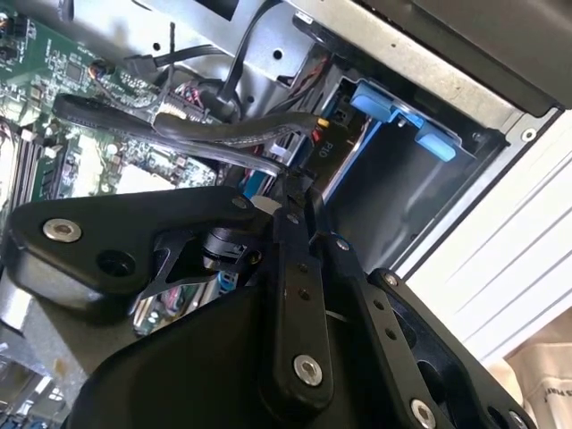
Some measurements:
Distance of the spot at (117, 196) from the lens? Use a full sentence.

The depth of the spot at (117, 196) is 86 mm.

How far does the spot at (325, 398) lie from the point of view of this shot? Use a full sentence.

The image puts the spot at (325, 398) at a depth of 61 mm.

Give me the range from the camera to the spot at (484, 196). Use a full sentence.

The spot at (484, 196) has a depth from the camera of 144 mm.

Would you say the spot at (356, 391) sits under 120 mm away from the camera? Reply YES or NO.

YES.

